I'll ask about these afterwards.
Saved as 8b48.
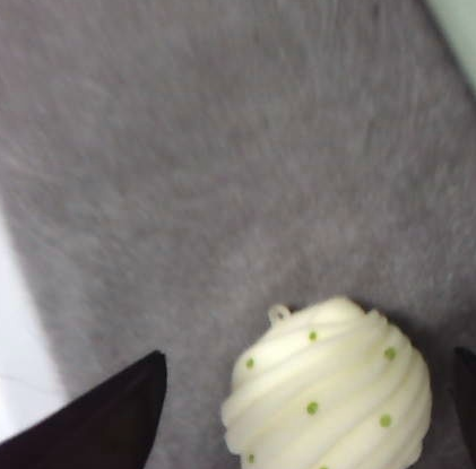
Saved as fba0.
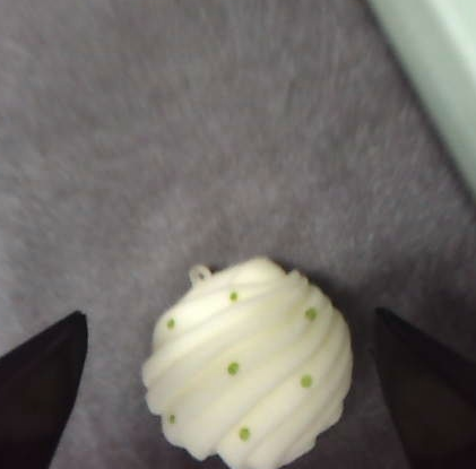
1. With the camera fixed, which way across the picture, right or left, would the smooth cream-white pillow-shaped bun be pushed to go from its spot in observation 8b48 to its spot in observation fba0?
Left
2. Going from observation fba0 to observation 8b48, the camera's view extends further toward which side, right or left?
Left
